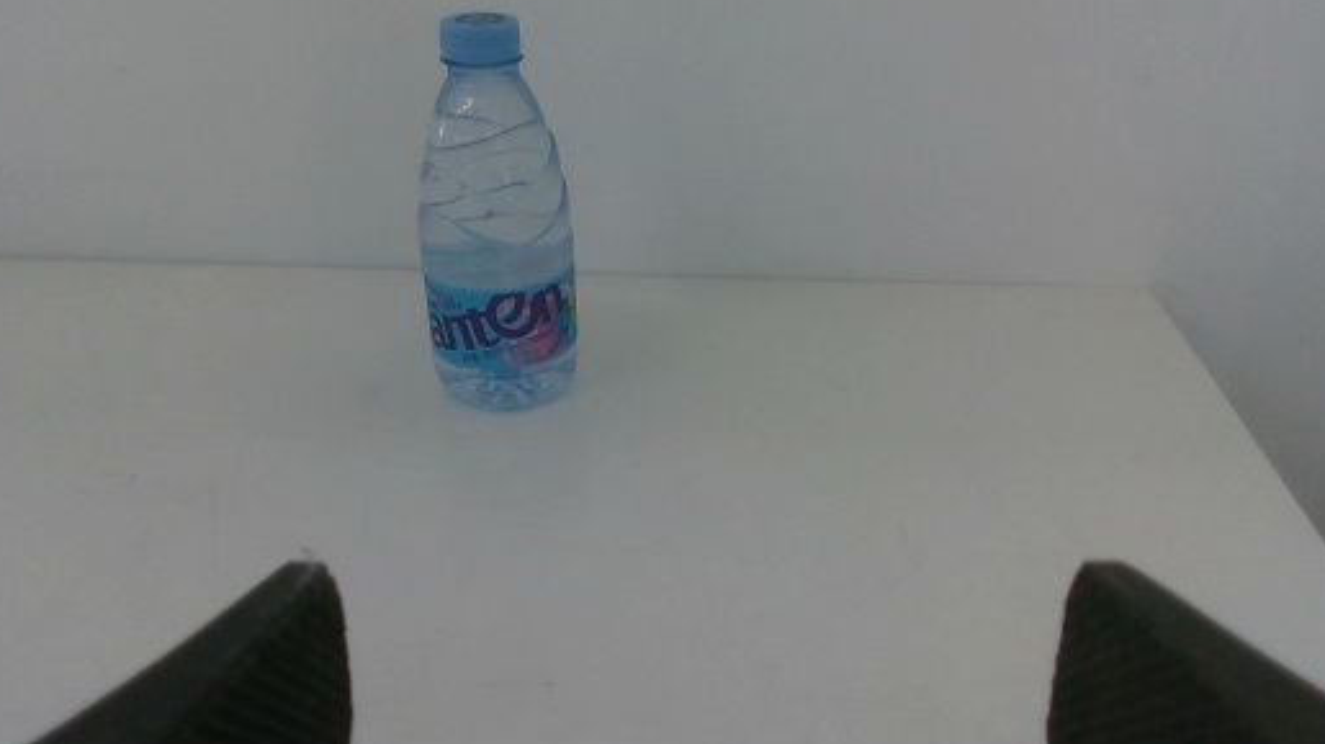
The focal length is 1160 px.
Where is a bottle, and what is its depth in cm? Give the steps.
Location: (495, 222)
Opposite edges: (482, 12), (506, 411)
Apparent span = √((506 - 482)² + (411 - 12)²) = 400 px
True span ≈ 16.9 cm
Depth = focal length · true span / apparent span = 1160 · 16.9 / 400 = 49.0 cm
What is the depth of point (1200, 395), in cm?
53.2
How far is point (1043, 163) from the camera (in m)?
0.603
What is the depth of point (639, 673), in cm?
36.8
